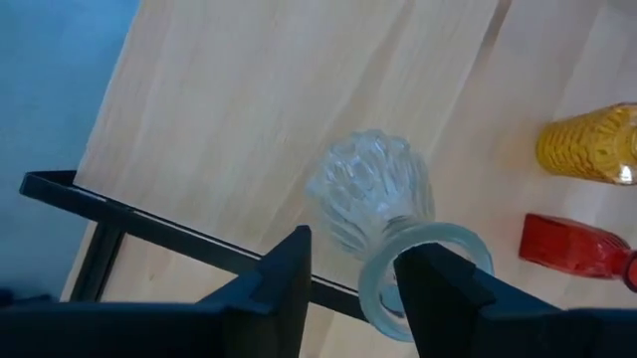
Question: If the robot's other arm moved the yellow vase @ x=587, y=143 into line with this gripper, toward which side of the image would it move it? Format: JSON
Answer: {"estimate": "left"}

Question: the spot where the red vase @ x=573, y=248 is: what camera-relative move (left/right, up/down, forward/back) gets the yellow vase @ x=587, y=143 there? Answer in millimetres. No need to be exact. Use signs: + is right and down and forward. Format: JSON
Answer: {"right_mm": -3, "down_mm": 95, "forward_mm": 12}

